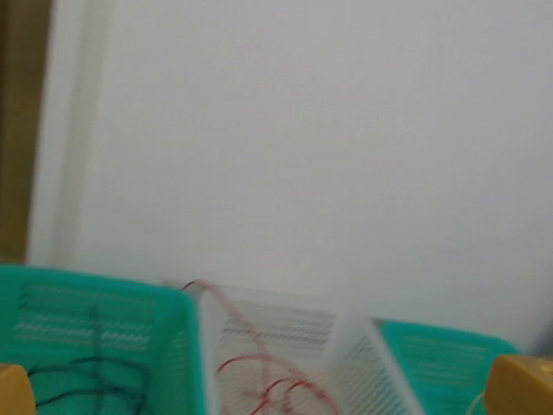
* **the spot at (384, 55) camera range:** 60.9 cm
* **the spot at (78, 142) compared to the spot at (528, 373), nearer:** the spot at (528, 373)
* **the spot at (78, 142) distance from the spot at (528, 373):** 60.5 cm
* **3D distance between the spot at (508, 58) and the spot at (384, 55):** 18.0 cm
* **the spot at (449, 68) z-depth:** 63.4 cm
